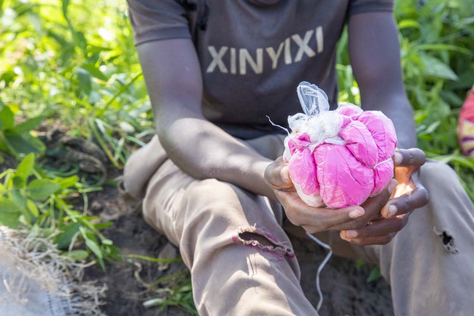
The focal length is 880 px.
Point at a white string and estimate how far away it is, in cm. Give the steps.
Location: (321, 268)
Opposite edges: (319, 310), (321, 241)
Apparent size = sqrt((321 - 319)^2 + (310 - 241)^2) = 69 px
Actual size: about 11.6 cm
Depth = focal length * actual size / apparent size = 880 * 11.6 / 69 = 147.9 cm
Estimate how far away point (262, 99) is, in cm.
155.5
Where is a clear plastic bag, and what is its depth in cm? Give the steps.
Location: (337, 150)
Opposite edges: (297, 88), (372, 195)
Apparent size = sqrt((372 - 297)^2 + (195 - 88)^2) = 131 px
Actual size: about 17.1 cm
Depth = focal length * actual size / apparent size = 880 * 17.1 / 131 = 114.9 cm
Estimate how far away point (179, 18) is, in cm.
149.0
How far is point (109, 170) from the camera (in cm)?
184.2
